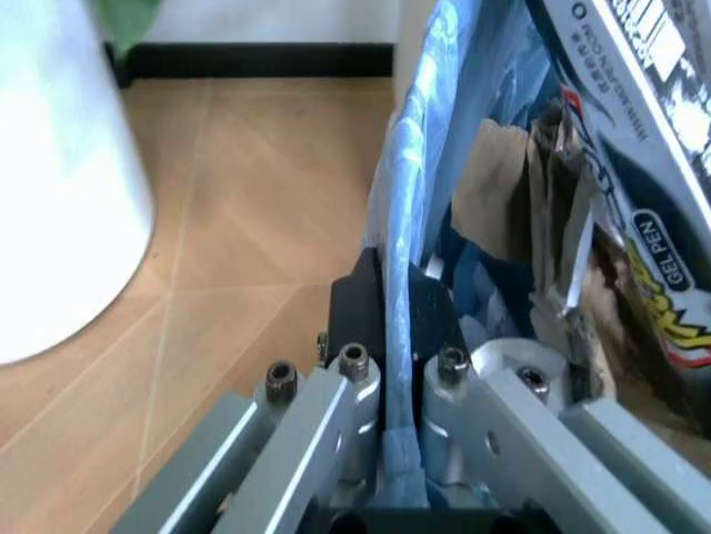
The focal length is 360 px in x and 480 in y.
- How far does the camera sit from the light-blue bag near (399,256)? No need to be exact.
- 11 cm
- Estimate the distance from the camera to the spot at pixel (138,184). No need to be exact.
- 54 cm
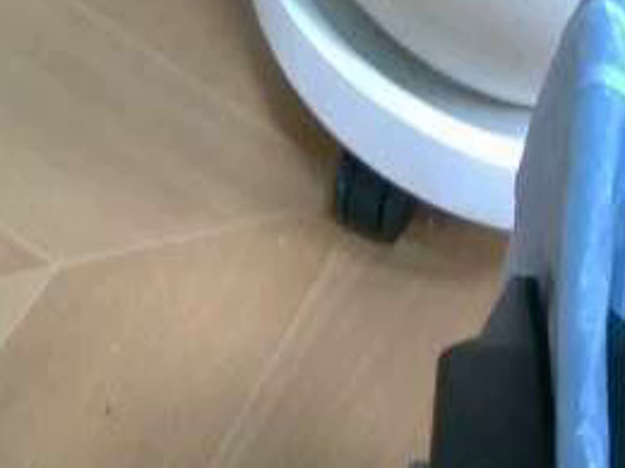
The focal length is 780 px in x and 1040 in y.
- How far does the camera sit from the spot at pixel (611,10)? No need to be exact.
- 11 cm
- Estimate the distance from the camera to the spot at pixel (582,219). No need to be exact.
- 10 cm
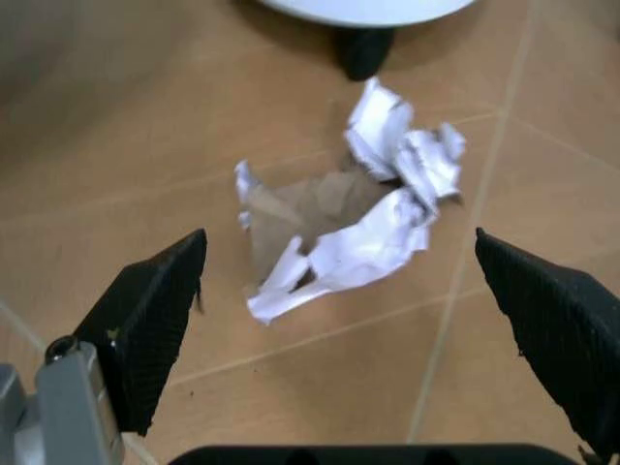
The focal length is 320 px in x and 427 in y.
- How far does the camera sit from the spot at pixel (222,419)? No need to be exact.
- 24 cm
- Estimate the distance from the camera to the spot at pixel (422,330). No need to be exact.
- 27 cm
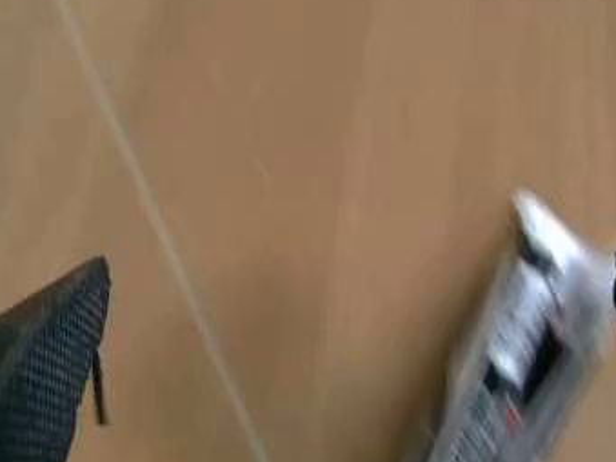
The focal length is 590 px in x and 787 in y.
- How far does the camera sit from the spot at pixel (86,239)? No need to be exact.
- 31 cm
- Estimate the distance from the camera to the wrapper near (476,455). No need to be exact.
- 24 cm
